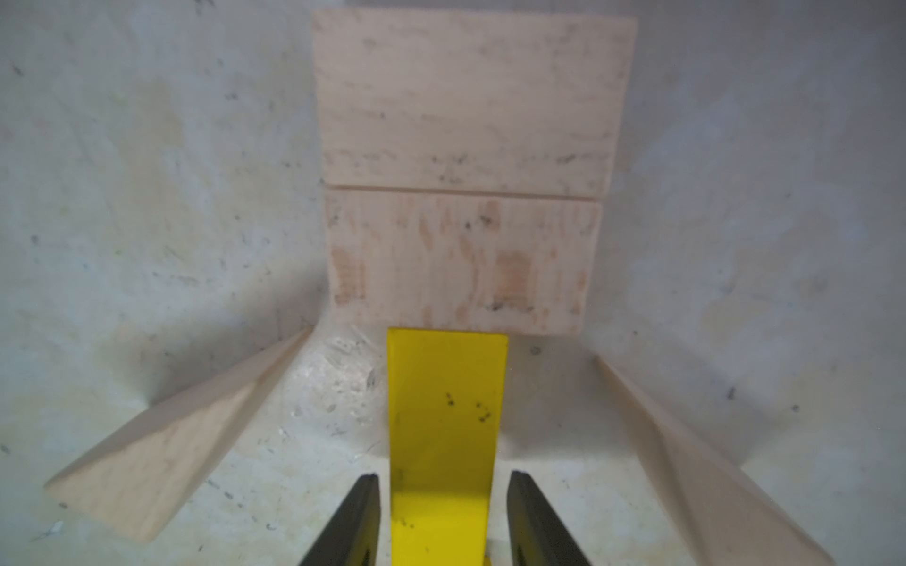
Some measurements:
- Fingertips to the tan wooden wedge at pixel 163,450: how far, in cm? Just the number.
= 7.3
